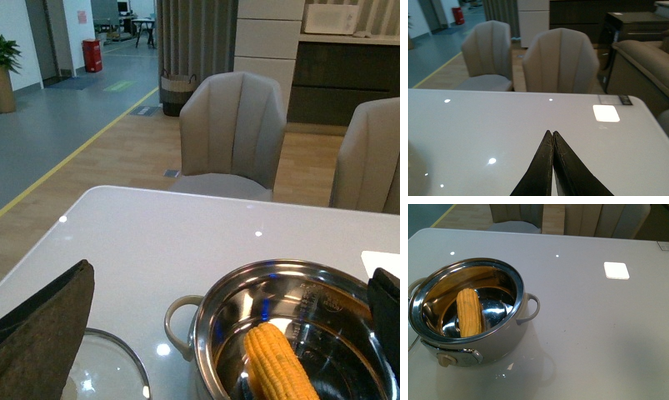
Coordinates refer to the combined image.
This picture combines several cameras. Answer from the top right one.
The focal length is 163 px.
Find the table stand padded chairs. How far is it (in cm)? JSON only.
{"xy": [561, 61], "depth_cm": 99.5}
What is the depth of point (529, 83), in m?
0.98
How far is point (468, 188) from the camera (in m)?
0.42
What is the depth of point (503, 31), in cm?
117.0
